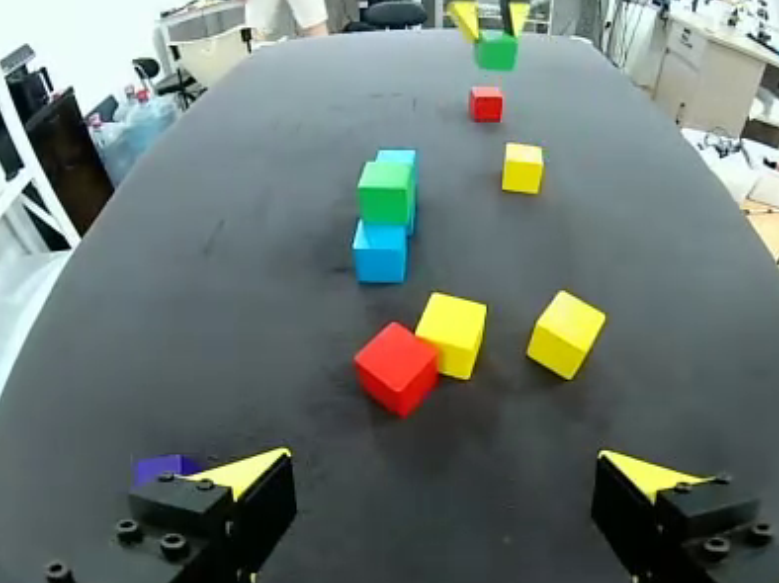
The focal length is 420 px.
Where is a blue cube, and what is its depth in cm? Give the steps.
Pixel: (380, 251)
Edge pixels: (379, 226), (379, 281)
Apparent span = 281 - 226 = 55 px
True span ≈ 3.5 cm
Depth = focal length · true span / apparent span = 420 · 3.5 / 55 = 26.7 cm
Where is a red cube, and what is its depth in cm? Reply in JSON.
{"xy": [398, 370], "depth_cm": 19.4}
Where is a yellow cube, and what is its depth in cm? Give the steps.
Pixel: (451, 325)
Edge pixels: (439, 366), (460, 298)
Apparent span = √((460 - 439)² + (366 - 298)²) = 71 px
True span ≈ 3.7 cm
Depth = focal length · true span / apparent span = 420 · 3.7 / 71 = 21.9 cm
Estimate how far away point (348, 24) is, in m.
1.965
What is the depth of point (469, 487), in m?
0.186
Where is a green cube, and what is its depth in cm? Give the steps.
Pixel: (386, 188)
Edge pixels: (358, 193), (412, 193)
Apparent span = 412 - 358 = 54 px
True span ≈ 3.2 cm
Depth = focal length · true span / apparent span = 420 · 3.2 / 54 = 24.9 cm
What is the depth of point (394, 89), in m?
0.480
